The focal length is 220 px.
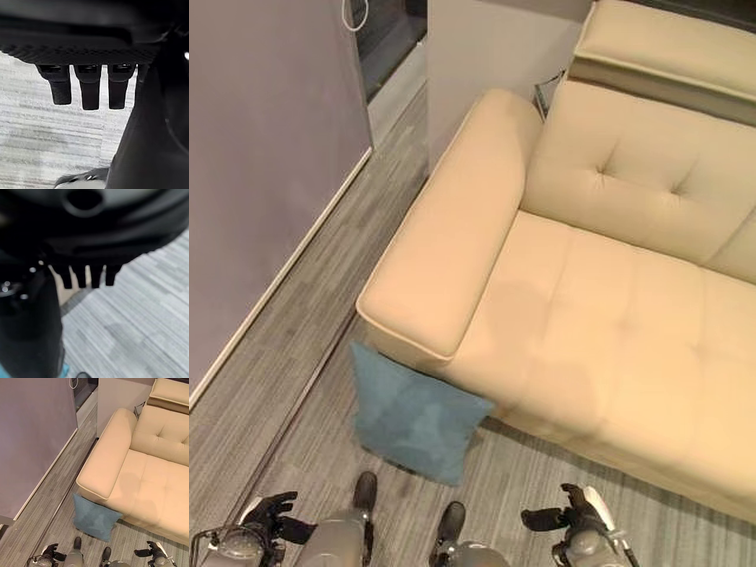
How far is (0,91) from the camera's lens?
2.255ft

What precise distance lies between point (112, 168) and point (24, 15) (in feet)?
0.228

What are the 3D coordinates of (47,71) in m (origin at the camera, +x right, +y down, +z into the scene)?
(-0.026, -0.013, 0.126)

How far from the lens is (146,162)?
0.073m

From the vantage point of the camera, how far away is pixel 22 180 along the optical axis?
630 millimetres

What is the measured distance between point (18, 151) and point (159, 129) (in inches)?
25.36

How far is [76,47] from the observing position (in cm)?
7.8

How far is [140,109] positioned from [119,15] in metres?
0.034

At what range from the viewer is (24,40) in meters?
0.070

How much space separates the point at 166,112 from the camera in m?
0.065

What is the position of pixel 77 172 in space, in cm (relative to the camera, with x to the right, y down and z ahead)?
(-4.7, 22.3, 63.8)

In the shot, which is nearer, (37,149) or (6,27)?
(6,27)

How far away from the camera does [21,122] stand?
0.667 m

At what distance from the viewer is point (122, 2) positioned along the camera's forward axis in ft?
0.184

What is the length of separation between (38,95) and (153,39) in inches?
25.52

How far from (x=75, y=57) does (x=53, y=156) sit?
59.8 centimetres

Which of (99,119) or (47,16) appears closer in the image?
(47,16)

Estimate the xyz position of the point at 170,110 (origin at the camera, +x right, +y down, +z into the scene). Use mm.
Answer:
(23, 5, 64)

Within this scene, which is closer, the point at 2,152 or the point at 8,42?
the point at 8,42

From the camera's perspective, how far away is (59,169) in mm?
639

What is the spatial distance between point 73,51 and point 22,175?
0.628m
